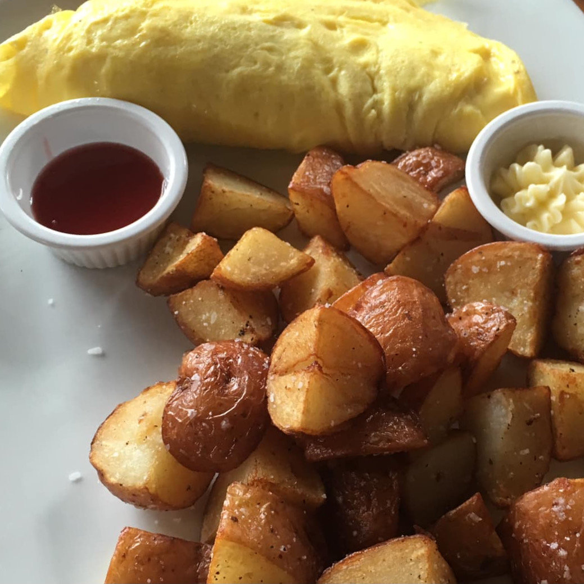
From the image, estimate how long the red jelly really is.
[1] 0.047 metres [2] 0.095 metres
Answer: 1
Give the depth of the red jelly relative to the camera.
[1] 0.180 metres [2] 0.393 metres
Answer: 2
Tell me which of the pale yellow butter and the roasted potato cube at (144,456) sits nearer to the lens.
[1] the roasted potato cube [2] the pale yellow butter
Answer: 1
